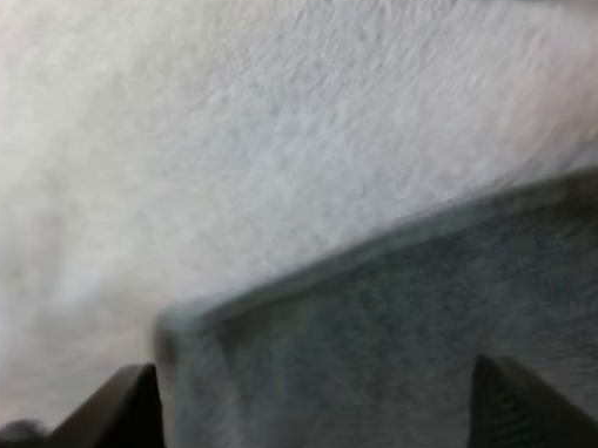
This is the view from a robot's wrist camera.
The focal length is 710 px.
(1) So how far away from us is the surface at 384,244 in this picture? Answer in a sentence.
Solution: The distance from the camera to the surface at 384,244 is 9.5 inches.
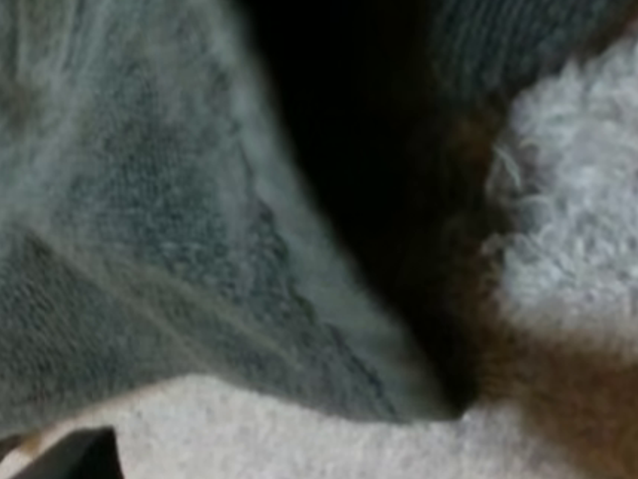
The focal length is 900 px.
(2) So how far away from us is the surface at 482,60 in this picture? Answer in a sentence.
Solution: The distance from the camera to the surface at 482,60 is 5.5 inches.
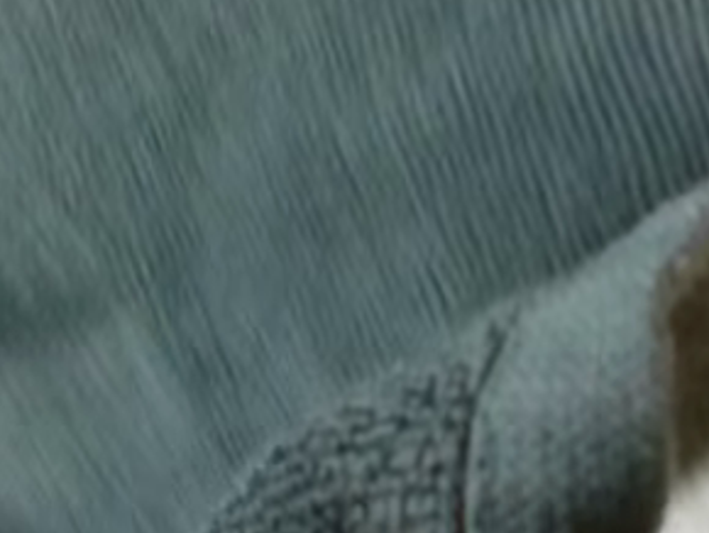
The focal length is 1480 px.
(3) So how far away from us is the surface at 497,74 in this picture? Answer in a sentence.
Solution: The distance from the camera to the surface at 497,74 is 5.5 inches.
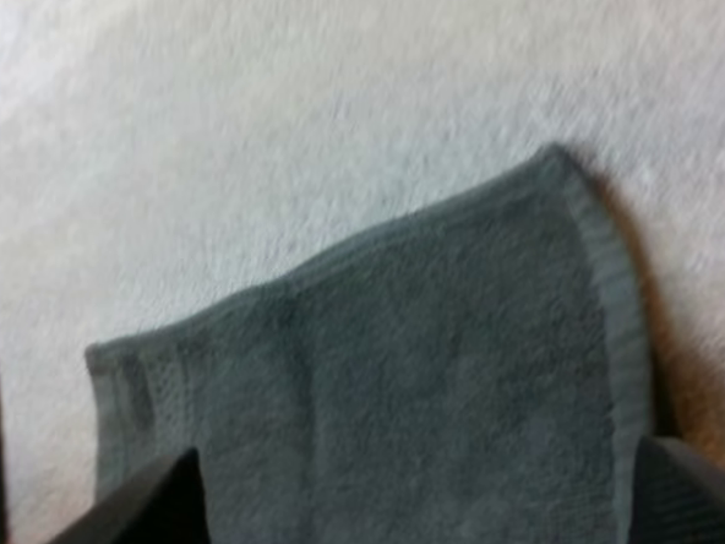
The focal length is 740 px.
(4) So how far away from us is the surface at 491,91 in this picture? Answer in a sentence.
Solution: The distance from the camera to the surface at 491,91 is 10.7 inches.
